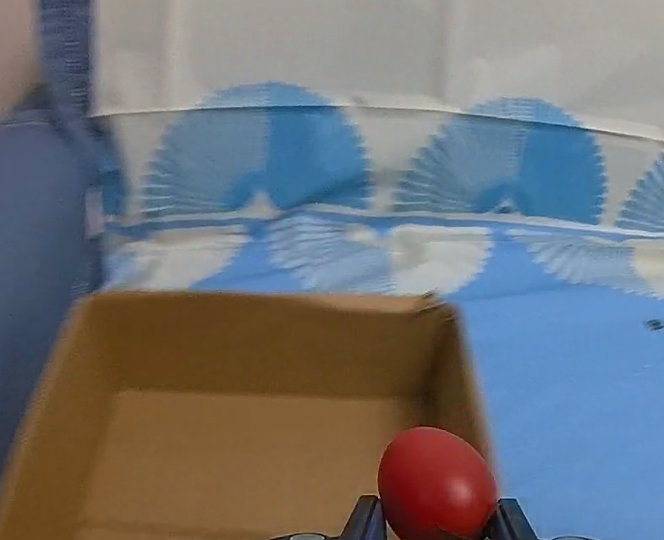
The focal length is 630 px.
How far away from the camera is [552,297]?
0.65 meters

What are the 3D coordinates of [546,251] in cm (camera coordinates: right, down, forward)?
(25.1, -2.5, 71.5)

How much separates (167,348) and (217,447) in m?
0.09

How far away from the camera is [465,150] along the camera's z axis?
713mm

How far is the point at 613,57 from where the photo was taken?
0.67 metres

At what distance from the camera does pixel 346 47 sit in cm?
66.8

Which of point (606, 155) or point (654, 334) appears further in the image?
point (606, 155)

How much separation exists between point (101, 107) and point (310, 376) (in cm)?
41.4

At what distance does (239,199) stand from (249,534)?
0.42m

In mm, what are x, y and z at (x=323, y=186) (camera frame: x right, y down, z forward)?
(-11, -97, 730)

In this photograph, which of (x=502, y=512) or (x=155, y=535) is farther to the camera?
(x=155, y=535)

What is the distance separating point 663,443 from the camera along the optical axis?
1.610 ft

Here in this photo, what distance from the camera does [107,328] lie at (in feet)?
1.55

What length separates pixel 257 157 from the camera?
2.341 ft

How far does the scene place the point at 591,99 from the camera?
69.4 centimetres

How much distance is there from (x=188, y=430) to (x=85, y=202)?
0.31 metres

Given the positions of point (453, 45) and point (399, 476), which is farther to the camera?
point (453, 45)
